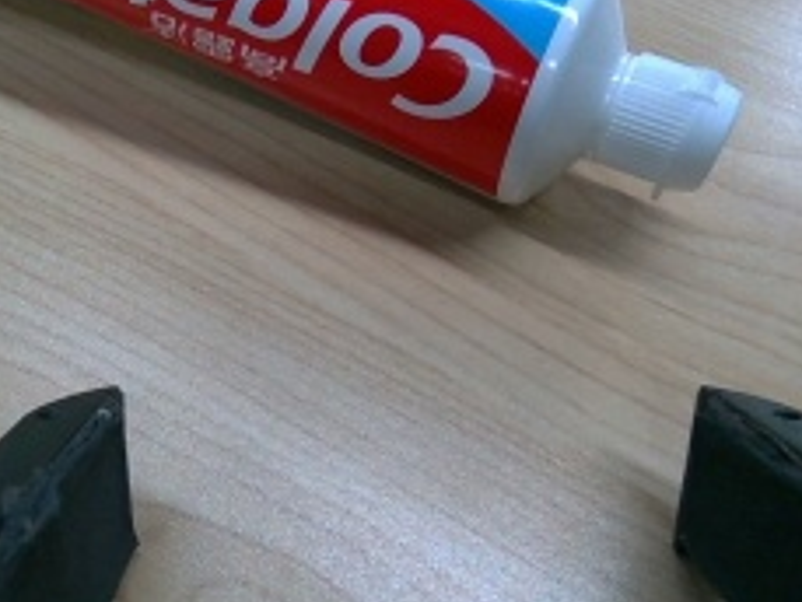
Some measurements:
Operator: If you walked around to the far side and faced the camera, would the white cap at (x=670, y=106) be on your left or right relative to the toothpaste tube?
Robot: Left
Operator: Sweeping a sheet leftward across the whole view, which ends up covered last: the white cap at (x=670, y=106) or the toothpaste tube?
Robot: The toothpaste tube
